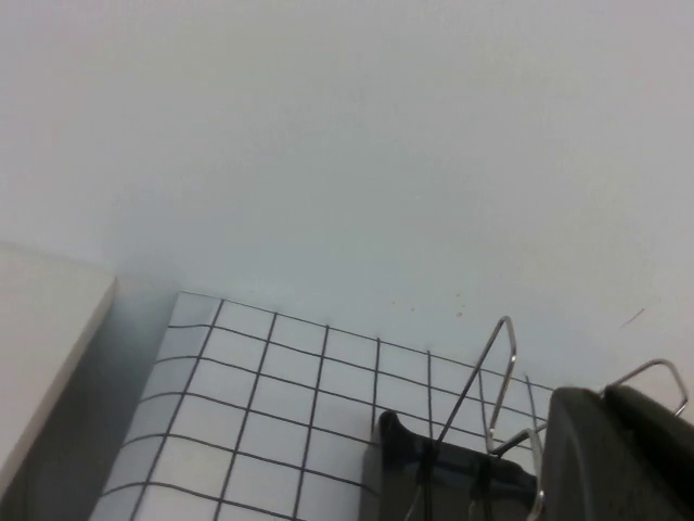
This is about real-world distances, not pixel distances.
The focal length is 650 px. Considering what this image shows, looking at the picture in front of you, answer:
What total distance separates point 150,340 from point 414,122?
1.106 feet

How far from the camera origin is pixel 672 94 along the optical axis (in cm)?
49.2

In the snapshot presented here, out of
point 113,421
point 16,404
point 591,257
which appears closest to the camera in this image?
point 16,404

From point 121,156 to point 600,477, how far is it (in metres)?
0.52

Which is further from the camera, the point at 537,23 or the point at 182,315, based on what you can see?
the point at 182,315

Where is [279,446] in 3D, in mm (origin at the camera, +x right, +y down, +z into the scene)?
(-48, 134, 497)

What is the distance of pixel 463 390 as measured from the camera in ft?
2.01

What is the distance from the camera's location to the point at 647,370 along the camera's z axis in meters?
0.64

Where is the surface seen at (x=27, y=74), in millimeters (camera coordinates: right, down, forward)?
(-240, -148, 502)

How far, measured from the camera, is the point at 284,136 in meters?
0.52

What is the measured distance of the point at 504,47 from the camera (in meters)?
0.48

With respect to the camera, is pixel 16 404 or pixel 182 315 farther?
pixel 182 315

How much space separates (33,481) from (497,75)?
0.68m

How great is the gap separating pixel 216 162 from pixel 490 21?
0.778ft

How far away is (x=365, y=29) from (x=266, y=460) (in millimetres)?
321

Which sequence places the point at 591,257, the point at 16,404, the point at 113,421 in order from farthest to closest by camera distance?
the point at 113,421 → the point at 591,257 → the point at 16,404

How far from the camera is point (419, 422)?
561 mm

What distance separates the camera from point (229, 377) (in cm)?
54.2

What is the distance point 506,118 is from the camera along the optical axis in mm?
508

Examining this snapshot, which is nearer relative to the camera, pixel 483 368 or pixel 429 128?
pixel 429 128

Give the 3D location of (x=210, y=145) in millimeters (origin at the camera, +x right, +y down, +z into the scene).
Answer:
(-107, -99, 530)

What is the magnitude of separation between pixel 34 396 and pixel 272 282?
220mm

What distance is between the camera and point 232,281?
0.61m
